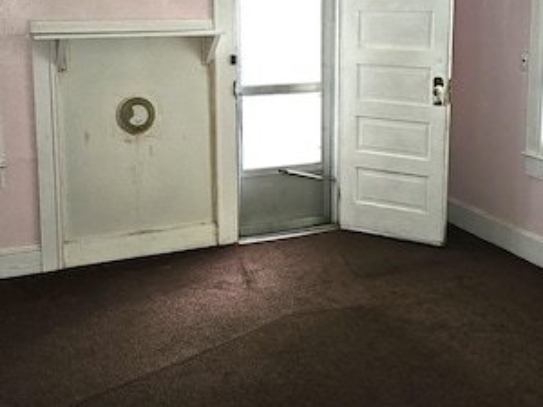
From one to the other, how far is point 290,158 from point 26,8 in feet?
6.63

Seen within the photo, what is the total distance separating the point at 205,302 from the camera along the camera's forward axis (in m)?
4.30

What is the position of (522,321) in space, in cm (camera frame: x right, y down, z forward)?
(130, 61, 399)

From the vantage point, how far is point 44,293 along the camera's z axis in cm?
448

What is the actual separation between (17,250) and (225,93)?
1.56 meters

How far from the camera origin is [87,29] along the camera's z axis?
4366 millimetres

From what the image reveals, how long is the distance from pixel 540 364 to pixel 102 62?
2.99m

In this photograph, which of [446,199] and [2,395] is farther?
[446,199]

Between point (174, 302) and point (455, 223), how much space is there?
7.45 feet

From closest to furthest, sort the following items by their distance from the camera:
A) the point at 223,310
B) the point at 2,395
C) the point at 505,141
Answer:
the point at 2,395 < the point at 223,310 < the point at 505,141

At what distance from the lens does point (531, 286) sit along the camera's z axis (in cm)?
443

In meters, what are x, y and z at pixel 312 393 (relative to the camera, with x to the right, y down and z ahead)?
(0.18, 0.80, 3.35)

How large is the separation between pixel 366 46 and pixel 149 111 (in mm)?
1486

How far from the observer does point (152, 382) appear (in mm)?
3481

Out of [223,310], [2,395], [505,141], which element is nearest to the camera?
[2,395]

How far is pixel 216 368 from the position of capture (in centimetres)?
359

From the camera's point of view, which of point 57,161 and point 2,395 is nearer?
point 2,395

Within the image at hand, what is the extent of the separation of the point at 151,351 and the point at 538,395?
1.77 meters

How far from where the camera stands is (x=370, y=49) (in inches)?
197

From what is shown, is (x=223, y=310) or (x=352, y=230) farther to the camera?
(x=352, y=230)

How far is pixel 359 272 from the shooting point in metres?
4.67

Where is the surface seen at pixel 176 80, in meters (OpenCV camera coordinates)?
(-0.60, -0.78, 4.85)

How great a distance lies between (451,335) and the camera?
151 inches
